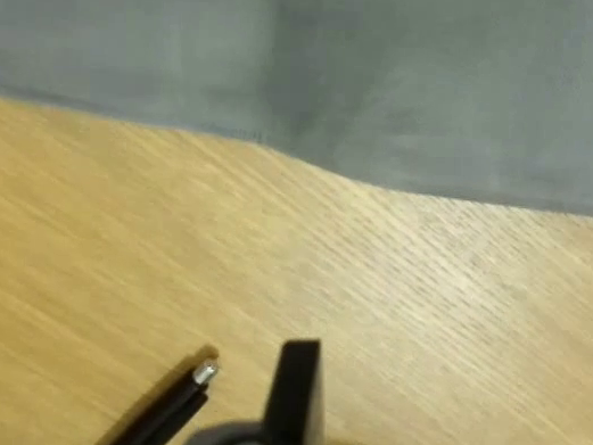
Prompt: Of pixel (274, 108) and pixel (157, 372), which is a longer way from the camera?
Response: pixel (157, 372)

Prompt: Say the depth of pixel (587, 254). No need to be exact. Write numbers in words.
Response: thirty-three centimetres

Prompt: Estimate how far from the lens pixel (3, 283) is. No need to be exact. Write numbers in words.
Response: thirty-six centimetres

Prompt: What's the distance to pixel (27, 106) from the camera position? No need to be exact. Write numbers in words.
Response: thirty-two centimetres

